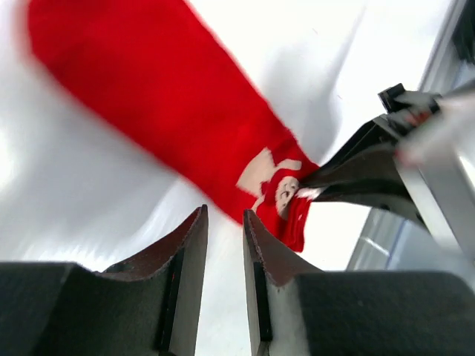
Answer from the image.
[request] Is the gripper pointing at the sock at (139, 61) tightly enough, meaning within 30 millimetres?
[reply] No.
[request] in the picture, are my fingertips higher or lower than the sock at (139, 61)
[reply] Lower.
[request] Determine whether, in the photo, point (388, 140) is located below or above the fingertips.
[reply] Above.
